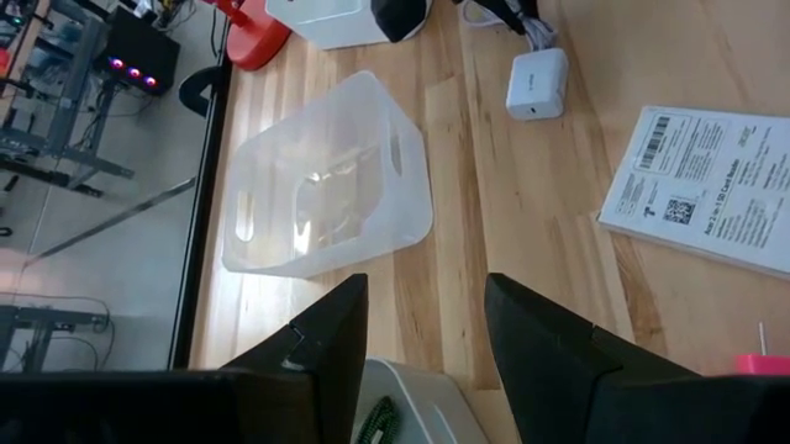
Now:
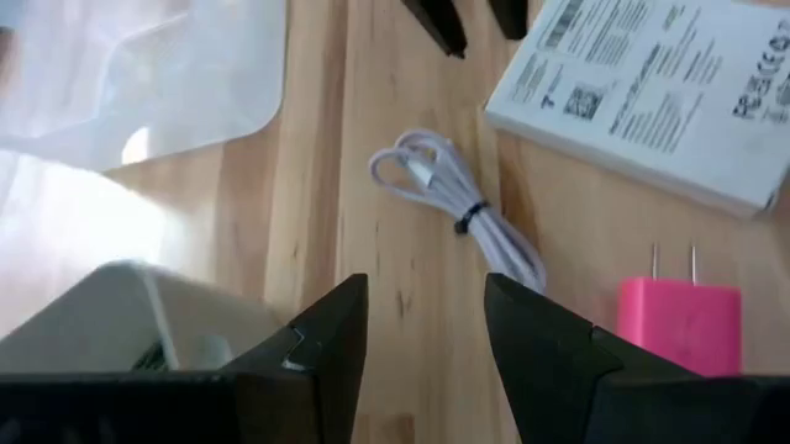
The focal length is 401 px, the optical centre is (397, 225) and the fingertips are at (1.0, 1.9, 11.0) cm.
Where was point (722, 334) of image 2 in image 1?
out of view
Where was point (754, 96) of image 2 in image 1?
out of view
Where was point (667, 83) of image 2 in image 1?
[749, 191]
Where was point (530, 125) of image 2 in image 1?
[636, 230]
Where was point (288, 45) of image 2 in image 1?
[430, 170]
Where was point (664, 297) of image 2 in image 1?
[773, 369]
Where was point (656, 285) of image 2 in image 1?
[764, 359]
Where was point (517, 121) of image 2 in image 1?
[625, 228]
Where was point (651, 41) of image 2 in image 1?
[730, 157]
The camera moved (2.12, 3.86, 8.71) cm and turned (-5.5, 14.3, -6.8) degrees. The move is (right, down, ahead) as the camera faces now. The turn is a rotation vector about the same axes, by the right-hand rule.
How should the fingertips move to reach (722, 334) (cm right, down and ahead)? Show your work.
Same point in image 1: out of view, so can't triangulate
Depth by eye: about 12.7 cm
Right of the camera = (x - centre x) * depth / focal length = (722 - 397) * 12.7 / 401 = 10.3 cm
Down from the camera = (y - centre y) * depth / focal length = (334 - 225) * 12.7 / 401 = 3.5 cm
Offset = (right, down, depth) - fingertips = (10.3, 3.5, 12.7) - (1.0, 1.9, 11.0) = (9.3, 1.6, 1.7) cm
Between the fingers? no
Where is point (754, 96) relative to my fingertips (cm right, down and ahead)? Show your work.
Same point in image 1: out of view, so can't triangulate
Depth by eye: about 15.4 cm
Right of the camera: about 13.9 cm
Down from the camera: about -5.0 cm
Offset = (right, down, depth) - fingertips = (13.9, -5.0, 15.4) - (1.0, 1.9, 11.0) = (12.9, -6.9, 4.4) cm
Between the fingers? no
